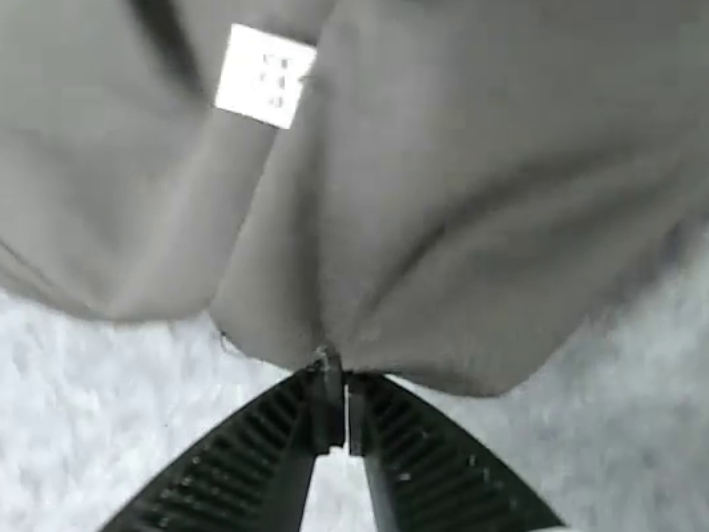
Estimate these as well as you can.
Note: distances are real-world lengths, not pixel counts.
Prompt: need distance point column 595, row 96 to point column 127, row 153
Response: Somewhere around 11.5 cm.

Prompt: Depth of point column 338, row 523 from the viewer?
Response: Its depth is about 15.6 cm.

Prompt: Guess how far point column 595, row 96 is from the lens.
Response: It's about 13.9 cm away.

Prompt: How far into the scene is point column 127, row 153, counting from the camera?
Response: Roughly 15.6 cm.

Prompt: What's the spatial distance between point column 338, row 523 and point column 699, row 121?
Response: About 13.1 cm apart.

Prompt: Find the depth of point column 256, row 257.
Response: Close to 14.9 cm.

